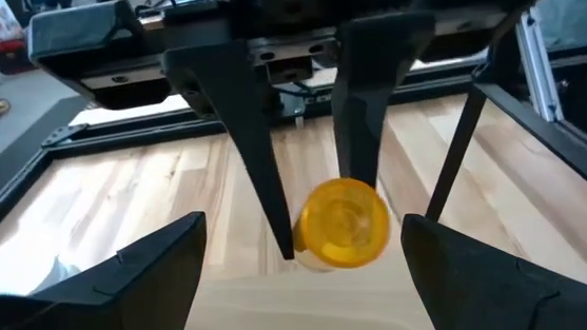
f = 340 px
lens-to-spot at pixel 484,19 distance: 13.0 cm
sensor-to-spot at pixel 6,75 distance: 428.1 cm
the spot at pixel 95,175 depth value: 50.3 cm
the spot at pixel 109,61 depth estimate: 12.2 cm
viewer distance to the spot at pixel 304,114: 52.6 cm
far object the spot at pixel 324,177 vs the spot at pixel 41,110: The spot at pixel 41,110
estimated 3D distance, the spot at pixel 6,75 to the spot at pixel 304,114: 542.5 cm
the spot at pixel 484,19 to the spot at pixel 41,110 straight line: 395.6 cm
